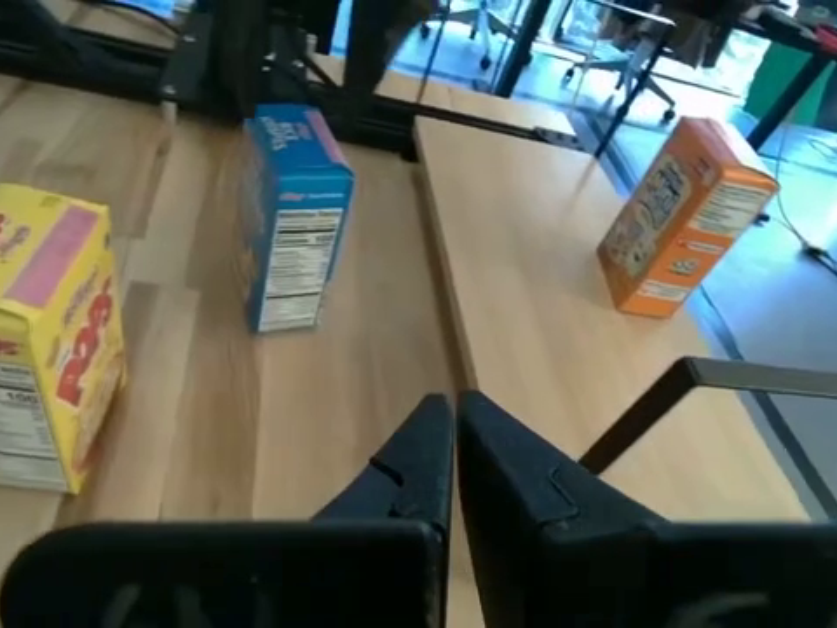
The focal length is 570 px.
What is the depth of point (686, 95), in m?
3.699
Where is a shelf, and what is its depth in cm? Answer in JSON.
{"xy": [569, 402], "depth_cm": 33.7}
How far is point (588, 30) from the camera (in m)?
3.417
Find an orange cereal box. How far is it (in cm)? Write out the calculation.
Location: (680, 208)
Edge pixels: (636, 185), (721, 257)
Apparent size = sqrt((721 - 636)^2 + (257 - 185)^2) = 111 px
Physical size ≈ 7.6 cm
Depth = focal length * physical size / apparent size = 570 * 7.6 / 111 = 39.0 cm
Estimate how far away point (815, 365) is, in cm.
211.4
